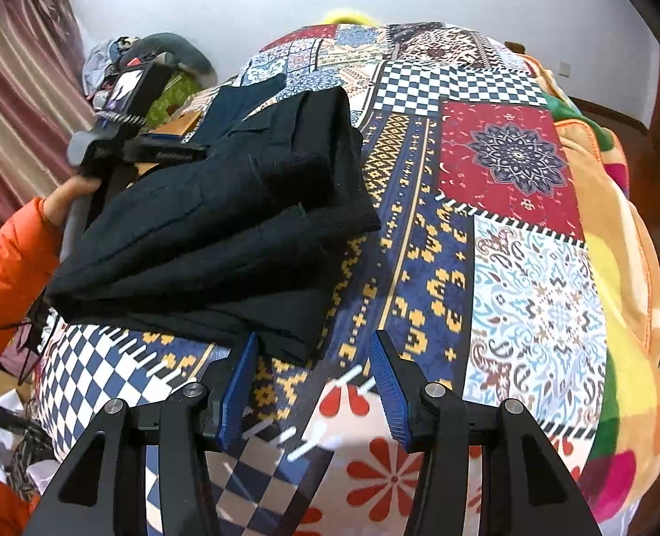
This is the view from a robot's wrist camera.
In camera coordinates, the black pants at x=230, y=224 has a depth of 4.2 in.
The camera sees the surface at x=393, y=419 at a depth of 3.1 in.
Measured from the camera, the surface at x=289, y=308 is 4.7 in away.
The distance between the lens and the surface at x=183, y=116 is 29.1 in.
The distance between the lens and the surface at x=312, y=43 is 20.8 in.
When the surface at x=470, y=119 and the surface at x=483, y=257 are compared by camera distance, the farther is the surface at x=470, y=119.
